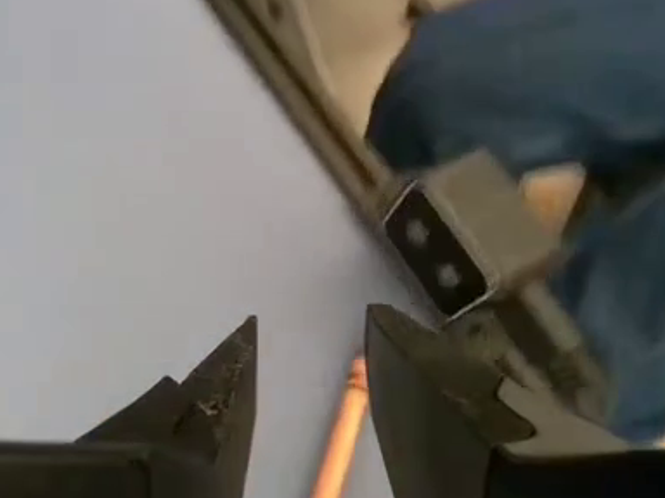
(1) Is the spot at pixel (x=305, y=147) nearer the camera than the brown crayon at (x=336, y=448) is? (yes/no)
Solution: No.
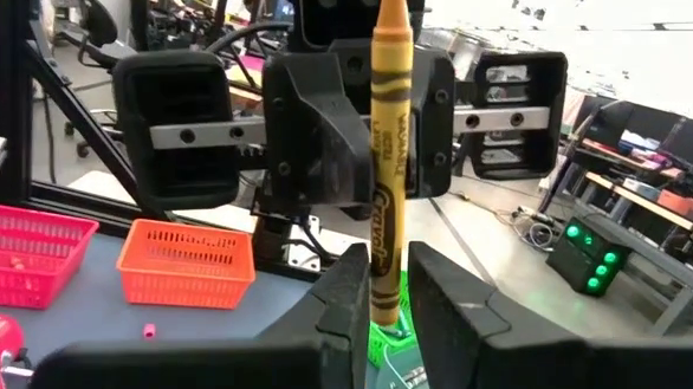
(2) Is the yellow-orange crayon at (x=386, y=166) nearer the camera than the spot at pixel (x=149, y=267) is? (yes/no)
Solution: Yes.
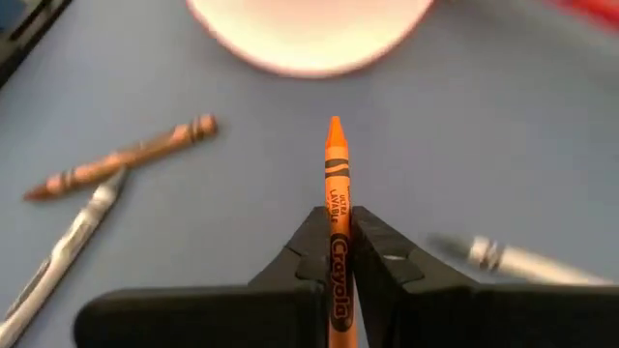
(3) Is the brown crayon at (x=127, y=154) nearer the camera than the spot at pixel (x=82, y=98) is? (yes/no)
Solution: Yes.
